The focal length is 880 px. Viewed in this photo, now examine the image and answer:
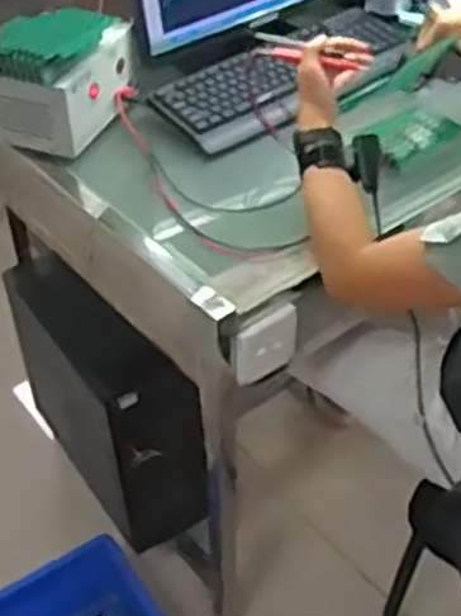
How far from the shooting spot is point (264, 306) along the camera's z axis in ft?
3.374

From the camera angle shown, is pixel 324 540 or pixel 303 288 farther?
pixel 324 540

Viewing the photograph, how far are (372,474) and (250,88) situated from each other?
74.5 cm

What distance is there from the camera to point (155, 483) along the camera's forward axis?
1.429 metres

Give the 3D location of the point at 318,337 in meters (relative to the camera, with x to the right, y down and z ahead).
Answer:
(0.114, 0.039, 1.155)

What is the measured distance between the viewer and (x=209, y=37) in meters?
1.355

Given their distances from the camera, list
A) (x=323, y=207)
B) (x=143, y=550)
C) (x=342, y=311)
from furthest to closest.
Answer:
(x=143, y=550) > (x=342, y=311) > (x=323, y=207)

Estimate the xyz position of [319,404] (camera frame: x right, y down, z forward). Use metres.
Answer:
(0.177, 0.194, 1.757)

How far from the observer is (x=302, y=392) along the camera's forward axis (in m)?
1.782

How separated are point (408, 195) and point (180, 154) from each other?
0.326 m

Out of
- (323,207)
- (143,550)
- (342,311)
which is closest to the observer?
(323,207)

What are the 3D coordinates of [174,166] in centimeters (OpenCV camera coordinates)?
(-8.2, -20.4, 126.7)

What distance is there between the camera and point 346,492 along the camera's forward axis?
5.368ft

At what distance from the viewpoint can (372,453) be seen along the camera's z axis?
1.641 meters

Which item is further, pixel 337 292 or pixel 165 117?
pixel 165 117

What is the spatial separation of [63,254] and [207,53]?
1.251ft

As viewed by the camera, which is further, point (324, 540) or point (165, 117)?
point (324, 540)

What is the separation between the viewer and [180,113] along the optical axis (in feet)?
4.143

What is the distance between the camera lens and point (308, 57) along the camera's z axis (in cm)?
108.3

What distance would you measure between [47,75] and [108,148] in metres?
0.170

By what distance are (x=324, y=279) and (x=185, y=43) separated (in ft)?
1.634

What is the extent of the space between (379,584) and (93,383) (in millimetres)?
636

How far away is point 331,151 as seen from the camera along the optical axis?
107.1 centimetres
